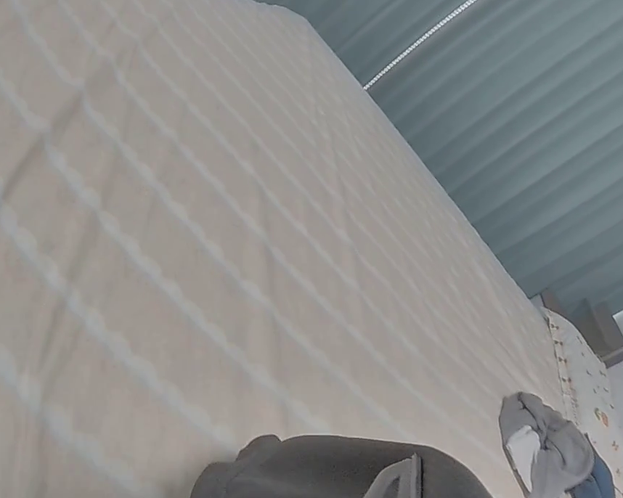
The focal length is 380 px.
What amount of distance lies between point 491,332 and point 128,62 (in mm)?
914

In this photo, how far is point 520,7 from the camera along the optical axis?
3.839 feet

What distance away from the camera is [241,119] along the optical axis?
1.980 feet

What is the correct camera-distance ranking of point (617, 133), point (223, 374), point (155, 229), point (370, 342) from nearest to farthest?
point (223, 374)
point (155, 229)
point (370, 342)
point (617, 133)

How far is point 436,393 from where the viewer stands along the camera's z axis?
542 millimetres

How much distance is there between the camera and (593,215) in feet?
4.59

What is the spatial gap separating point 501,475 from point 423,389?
230mm

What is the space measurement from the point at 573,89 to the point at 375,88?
0.83 m

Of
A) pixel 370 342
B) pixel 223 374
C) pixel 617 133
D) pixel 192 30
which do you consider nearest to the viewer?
pixel 223 374

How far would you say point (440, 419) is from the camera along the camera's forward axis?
1.661 ft

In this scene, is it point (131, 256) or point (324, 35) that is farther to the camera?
point (324, 35)

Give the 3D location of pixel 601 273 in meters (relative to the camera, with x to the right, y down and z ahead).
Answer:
(1.435, 0.105, 1.511)

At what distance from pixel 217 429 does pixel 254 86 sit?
0.60 meters

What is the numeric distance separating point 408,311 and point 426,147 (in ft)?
3.74

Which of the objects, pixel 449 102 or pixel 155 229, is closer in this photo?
pixel 155 229

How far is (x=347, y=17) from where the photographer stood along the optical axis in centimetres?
144.6

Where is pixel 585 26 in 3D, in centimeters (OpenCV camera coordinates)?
(99.8, -91.4, 109.1)

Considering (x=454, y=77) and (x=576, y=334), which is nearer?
(x=576, y=334)

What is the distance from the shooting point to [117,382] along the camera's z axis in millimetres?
276

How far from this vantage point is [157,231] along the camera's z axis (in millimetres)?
383

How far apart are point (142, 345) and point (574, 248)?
183.5 cm

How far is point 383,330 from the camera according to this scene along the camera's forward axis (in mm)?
545

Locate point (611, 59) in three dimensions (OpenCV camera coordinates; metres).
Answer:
(1.129, -0.804, 1.094)
